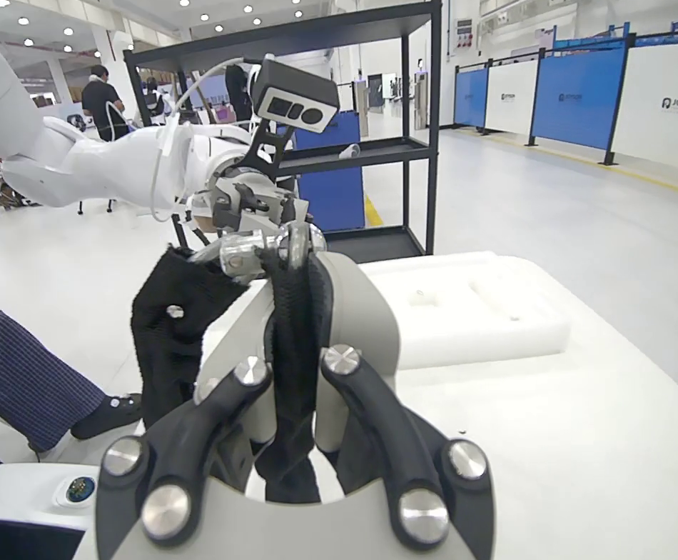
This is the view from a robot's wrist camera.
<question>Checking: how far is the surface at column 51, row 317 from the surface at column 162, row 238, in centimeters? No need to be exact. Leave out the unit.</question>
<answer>100</answer>
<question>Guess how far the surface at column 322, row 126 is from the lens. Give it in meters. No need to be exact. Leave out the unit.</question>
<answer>0.29</answer>
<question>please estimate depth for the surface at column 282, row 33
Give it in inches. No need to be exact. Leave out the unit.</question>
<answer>29</answer>
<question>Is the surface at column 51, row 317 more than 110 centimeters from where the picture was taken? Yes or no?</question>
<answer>yes</answer>
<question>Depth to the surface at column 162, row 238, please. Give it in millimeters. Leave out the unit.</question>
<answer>2388</answer>
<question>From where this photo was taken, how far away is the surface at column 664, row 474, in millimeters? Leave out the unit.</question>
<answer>288</answer>
